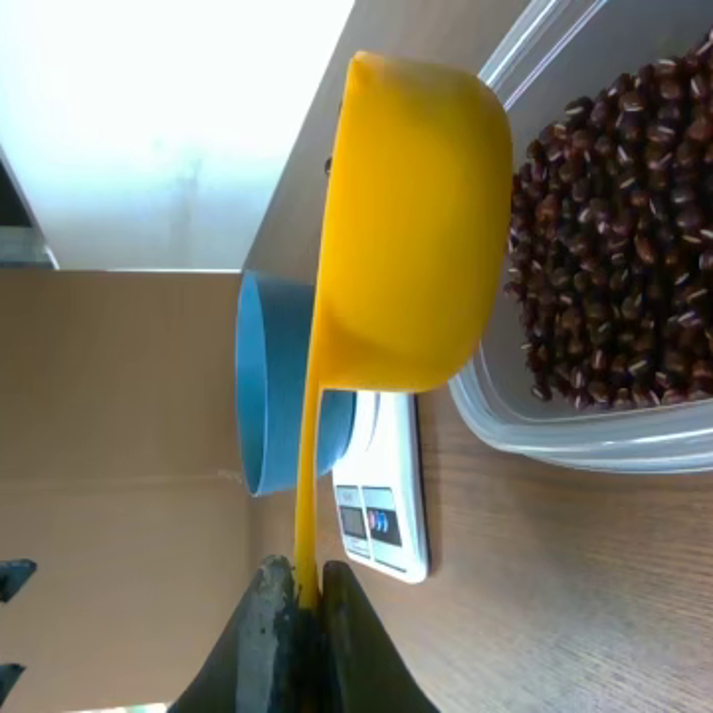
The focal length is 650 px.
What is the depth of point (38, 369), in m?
1.202
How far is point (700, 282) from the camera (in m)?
0.160
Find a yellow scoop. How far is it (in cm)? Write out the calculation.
Location: (420, 175)
Endpoints: (314, 327), (471, 349)
Apparent span = sqrt((471 - 314)^2 + (349 - 327)^2) = 159 px
Physical span ≈ 2.7 cm
Depth = focal length * physical span / apparent span = 650 * 2.7 / 159 = 11.0 cm
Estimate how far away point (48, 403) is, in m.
1.195
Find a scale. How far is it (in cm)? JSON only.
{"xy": [375, 472], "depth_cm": 44.9}
